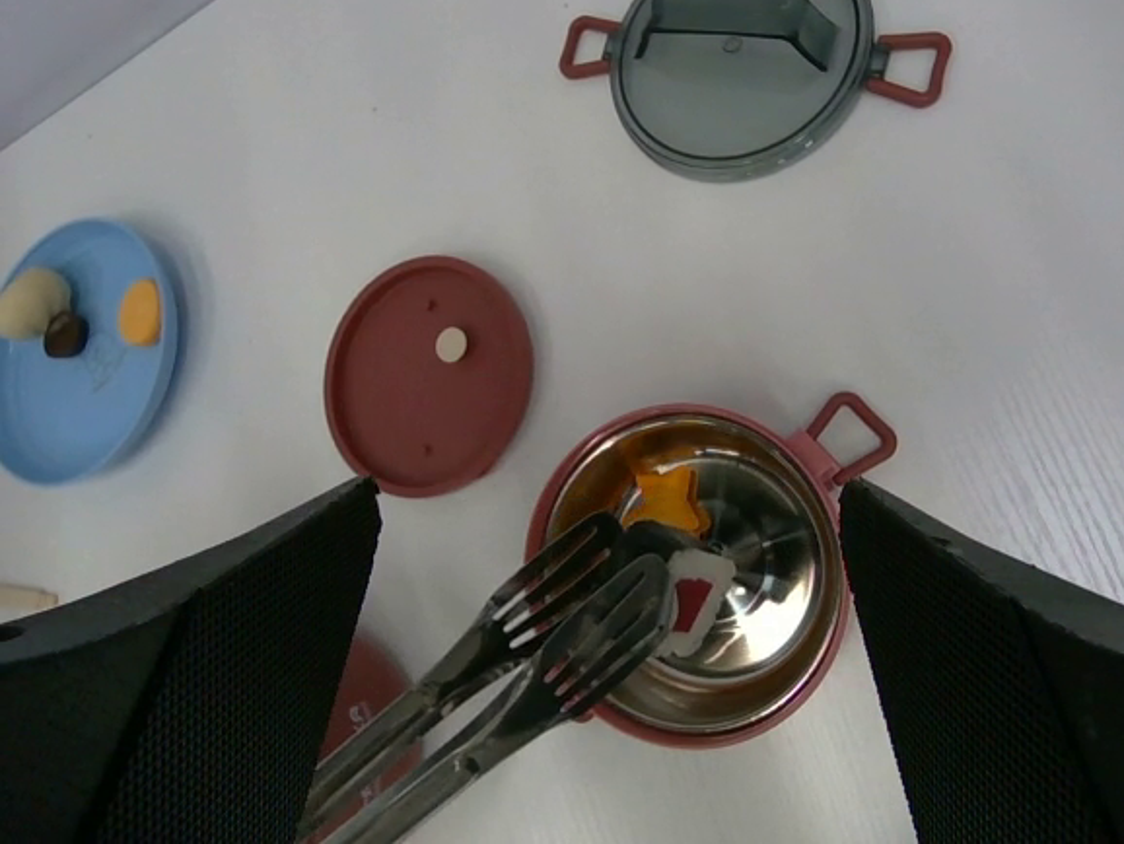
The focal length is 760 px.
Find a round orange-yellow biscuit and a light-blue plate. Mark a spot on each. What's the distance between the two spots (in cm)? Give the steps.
Round orange-yellow biscuit: pixel (140, 304), depth ~ 54.1 cm
Light-blue plate: pixel (74, 415), depth ~ 56.4 cm
Difference in the image plane ~ 10.3 cm
Depth difference = 56.4 - 54.1 = 2.3 cm
Total distance = sqrt(difference in the image plane**2 + depth difference**2) = sqrt(10.3**2 + 2.3**2) = 10.6 cm
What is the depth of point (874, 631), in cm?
13.0
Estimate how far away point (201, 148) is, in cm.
57.1
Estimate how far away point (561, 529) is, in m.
0.362
